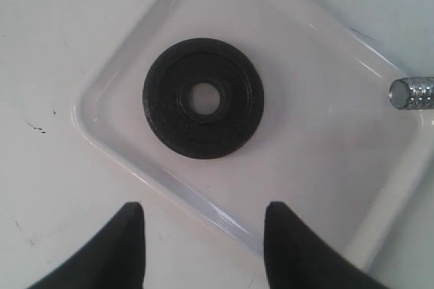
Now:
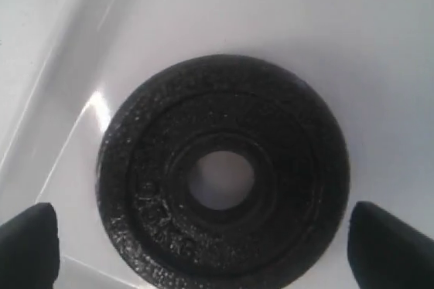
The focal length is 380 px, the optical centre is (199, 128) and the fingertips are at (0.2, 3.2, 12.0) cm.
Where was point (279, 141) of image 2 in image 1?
[232, 80]
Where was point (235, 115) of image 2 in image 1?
[214, 65]
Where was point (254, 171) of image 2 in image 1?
[220, 95]
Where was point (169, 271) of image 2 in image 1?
[174, 137]
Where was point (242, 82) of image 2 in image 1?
[219, 50]
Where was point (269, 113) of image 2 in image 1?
[229, 66]
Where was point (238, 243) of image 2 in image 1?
[210, 127]
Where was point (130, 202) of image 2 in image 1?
[160, 99]
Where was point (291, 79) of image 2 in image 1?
[240, 53]
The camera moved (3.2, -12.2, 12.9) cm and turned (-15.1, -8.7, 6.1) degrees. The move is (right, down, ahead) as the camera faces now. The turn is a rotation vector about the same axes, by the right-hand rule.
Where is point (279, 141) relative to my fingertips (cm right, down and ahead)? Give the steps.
In image 1: (232, 80)
Lens distortion: small
With the camera's turn undone = (232, 80) rotated by (15.1, 8.7, -6.1) degrees = (285, -38)
Disparity in y = -38 − 141 = -179 px
Pixels from centre = -38 − 128 = -166 px
Depth = (focal length × move down − pixels from centre × move ahead) / disparity = (380 × (-12.2) − (-166) × 12.9) / (-179) = (-4636 − (-2141.4)) / (-179) = -2494.6 / (-179) = 13.9 cm
Right of the camera = (x − centre x) × depth / focal length = (279 − 199) × 13.9 / 380 = 2.9 cm
Down from the camera = (y − centre y) × depth / focal length = (141 − 128) × 13.9 / 380 = 0.5 cm
From the fingertips = (right, down, depth) − fingertips = (2.9, 0.5, 13.9) − (0.2, 3.2, 12.0) = (2.7, -2.7, 1.9) cm
Would closing now pinch that exact spot? no
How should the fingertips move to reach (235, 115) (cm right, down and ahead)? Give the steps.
In image 1: (214, 65)
Lens distortion: small
With the camera's turn undone = (214, 65) rotated by (15.1, 8.7, -6.1) degrees = (263, -52)
Disparity in y = -52 − 115 = -167 px
Pixels from centre = -52 − 128 = -180 px
Depth = (focal length × move down − pixels from centre × move ahead) / disparity = (380 × (-12.2) − (-180) × 12.9) / (-167) = (-4636 − (-2322)) / (-167) = -2314 / (-167) = 13.9 cm
Right of the camera = (x − centre x) × depth / focal length = (235 − 199) × 13.9 / 380 = 1.3 cm
Down from the camera = (y − centre y) × depth / focal length = (115 − 128) × 13.9 / 380 = -0.5 cm
From the fingertips = (right, down, depth) − fingertips = (1.3, -0.5, 13.9) − (0.2, 3.2, 12.0) = (1.1, -3.7, 1.9) cm
Would closing now pinch that exact spot? no
